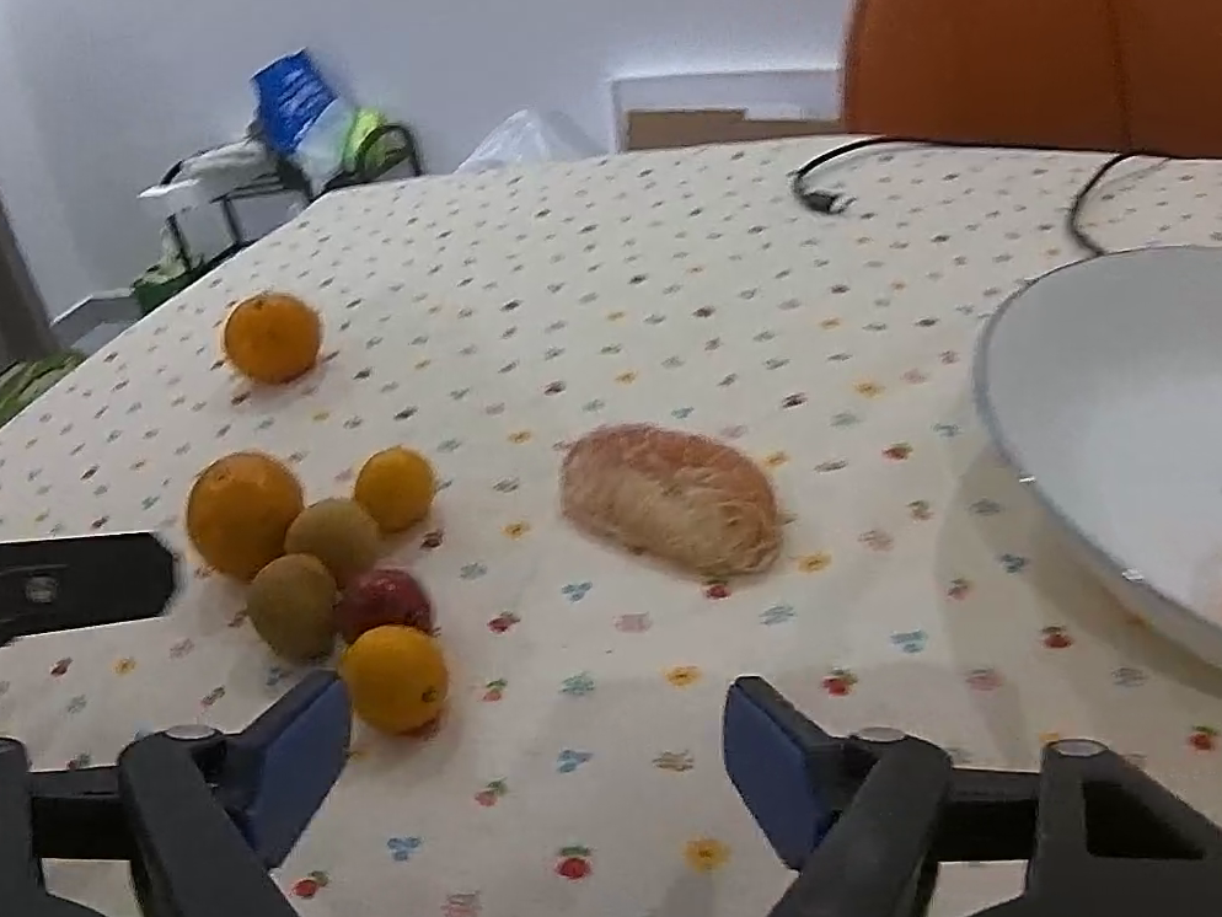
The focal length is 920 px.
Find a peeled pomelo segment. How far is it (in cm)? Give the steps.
Position in the image: (671, 502)
Opposite edges: (652, 561), (695, 434)
Span in the image = √((695 - 652)² + (561 - 434)²) = 134 px
Real span ≈ 3.7 cm
Distance = focal length · real span / span in the image = 920 · 3.7 / 134 = 25.4 cm
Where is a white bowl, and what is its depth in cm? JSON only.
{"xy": [1185, 360], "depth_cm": 24.5}
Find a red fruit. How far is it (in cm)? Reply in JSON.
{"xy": [386, 602], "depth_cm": 22.3}
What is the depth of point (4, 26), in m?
2.121
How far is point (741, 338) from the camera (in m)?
0.335
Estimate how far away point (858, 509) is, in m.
0.241
